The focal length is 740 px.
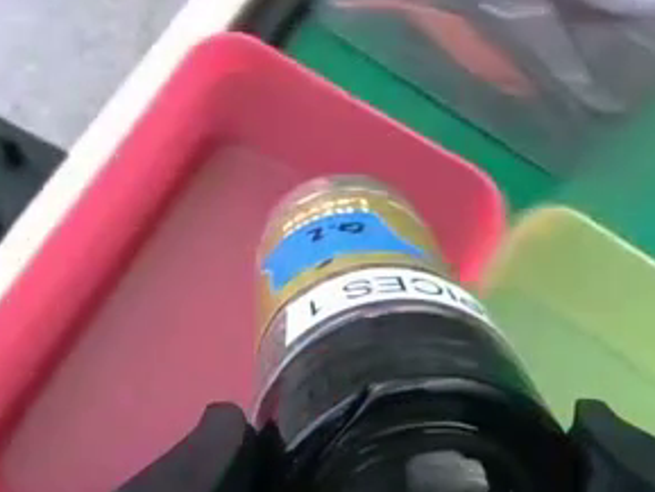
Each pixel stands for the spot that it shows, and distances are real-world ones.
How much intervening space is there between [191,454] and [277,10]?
0.935 ft

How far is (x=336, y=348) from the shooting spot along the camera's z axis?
0.326 ft

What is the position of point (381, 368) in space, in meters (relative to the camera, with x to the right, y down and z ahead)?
(0.007, 0.016, 0.092)

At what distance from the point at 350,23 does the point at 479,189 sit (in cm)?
11.7

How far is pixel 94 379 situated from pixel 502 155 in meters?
0.20

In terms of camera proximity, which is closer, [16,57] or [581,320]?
[581,320]

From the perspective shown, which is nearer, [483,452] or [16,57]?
[483,452]

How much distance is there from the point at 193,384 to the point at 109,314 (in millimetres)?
44

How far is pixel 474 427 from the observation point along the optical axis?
89 mm

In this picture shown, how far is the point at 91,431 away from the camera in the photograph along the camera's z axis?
27.8 cm

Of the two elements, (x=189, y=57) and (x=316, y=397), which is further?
(x=189, y=57)

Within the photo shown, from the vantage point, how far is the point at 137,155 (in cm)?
26.1

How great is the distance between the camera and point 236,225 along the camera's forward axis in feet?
1.02

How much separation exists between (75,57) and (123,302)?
3.571ft

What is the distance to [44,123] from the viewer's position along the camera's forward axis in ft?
4.03

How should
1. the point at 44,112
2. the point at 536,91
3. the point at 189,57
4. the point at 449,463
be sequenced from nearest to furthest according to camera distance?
the point at 449,463 → the point at 189,57 → the point at 536,91 → the point at 44,112

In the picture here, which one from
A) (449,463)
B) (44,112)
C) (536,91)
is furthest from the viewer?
(44,112)

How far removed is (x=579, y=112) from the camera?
291 millimetres

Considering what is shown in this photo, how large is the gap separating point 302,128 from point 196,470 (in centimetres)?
22.7

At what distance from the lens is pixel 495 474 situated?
0.296ft

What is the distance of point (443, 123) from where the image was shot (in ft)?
1.13

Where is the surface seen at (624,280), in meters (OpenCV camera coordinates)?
(0.109, 0.013, 0.268)

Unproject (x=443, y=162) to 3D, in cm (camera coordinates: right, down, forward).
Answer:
(4.1, -2.9, 26.4)
